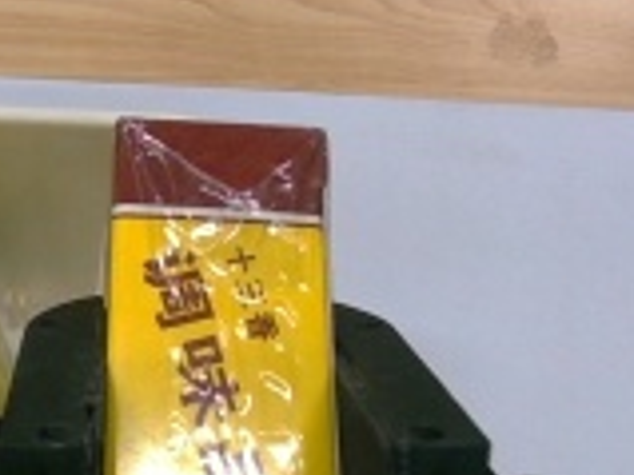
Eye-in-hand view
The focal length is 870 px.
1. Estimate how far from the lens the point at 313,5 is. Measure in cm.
35 centimeters
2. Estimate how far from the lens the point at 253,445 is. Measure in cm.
9 centimeters
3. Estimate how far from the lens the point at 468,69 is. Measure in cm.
34 centimeters
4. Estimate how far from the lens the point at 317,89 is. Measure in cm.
33 centimeters
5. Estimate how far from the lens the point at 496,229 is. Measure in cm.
29 centimeters
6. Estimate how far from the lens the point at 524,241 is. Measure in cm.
29 centimeters
